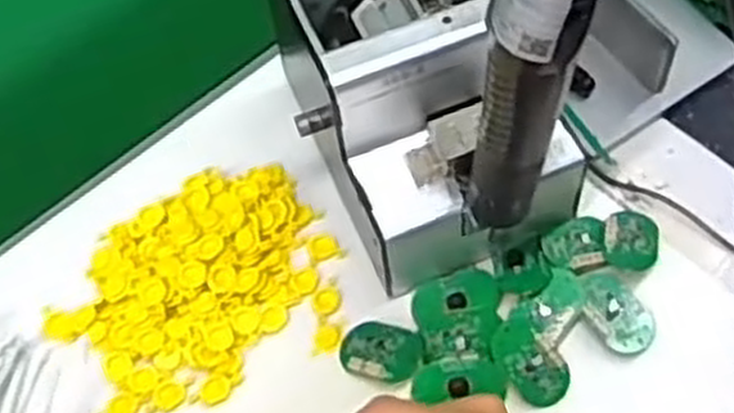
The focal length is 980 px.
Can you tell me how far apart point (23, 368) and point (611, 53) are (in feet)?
1.355

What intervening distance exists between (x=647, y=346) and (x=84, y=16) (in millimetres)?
595

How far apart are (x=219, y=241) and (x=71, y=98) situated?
373 mm

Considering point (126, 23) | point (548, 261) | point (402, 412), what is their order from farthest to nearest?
point (126, 23) > point (548, 261) > point (402, 412)

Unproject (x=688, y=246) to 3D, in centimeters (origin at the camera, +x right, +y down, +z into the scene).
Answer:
(19.4, 2.4, 58.1)

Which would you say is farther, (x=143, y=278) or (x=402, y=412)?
(x=143, y=278)

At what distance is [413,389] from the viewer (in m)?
0.547

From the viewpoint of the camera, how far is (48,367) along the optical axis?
581 mm

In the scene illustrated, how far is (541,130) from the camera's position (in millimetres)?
461

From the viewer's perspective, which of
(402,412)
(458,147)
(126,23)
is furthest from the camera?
(126,23)

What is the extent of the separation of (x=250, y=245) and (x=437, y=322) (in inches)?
4.73

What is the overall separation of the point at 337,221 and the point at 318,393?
0.371 feet

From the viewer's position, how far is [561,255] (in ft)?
1.884

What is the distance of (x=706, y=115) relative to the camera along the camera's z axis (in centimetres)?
63.1

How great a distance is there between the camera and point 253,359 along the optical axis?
574 millimetres

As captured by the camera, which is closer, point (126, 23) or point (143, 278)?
point (143, 278)

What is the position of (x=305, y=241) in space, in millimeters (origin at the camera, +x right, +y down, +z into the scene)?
(-37, 21, 610)

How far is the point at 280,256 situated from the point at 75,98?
38.5 cm

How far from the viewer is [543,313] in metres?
0.560

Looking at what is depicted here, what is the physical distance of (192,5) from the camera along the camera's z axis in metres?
0.947

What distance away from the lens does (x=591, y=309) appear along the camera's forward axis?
56.2 cm

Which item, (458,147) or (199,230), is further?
(199,230)

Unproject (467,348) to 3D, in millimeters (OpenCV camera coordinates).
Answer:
(57, 80, 555)
